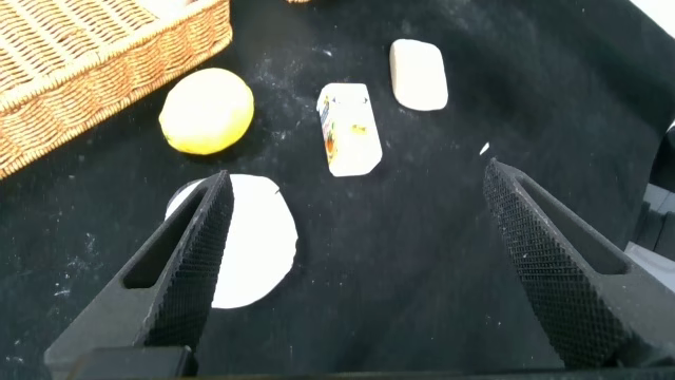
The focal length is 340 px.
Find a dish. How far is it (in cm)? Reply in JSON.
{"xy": [253, 253], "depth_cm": 26.5}
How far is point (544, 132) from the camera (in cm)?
42.7
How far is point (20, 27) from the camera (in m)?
0.30
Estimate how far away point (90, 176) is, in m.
0.28
